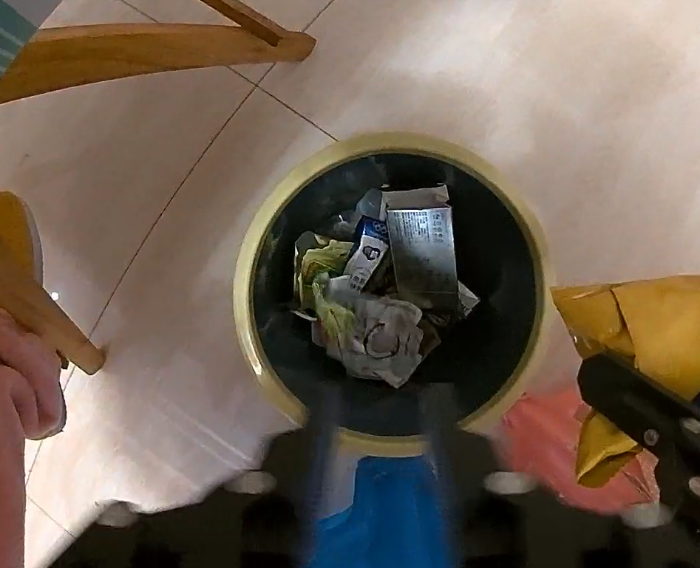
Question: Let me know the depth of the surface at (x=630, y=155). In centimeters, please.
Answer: 59.6

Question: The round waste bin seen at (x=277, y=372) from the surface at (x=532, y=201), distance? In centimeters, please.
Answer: 43.7

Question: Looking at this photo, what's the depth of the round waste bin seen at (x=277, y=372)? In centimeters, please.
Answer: 34.5

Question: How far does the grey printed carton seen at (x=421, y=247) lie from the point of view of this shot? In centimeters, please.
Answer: 42.7

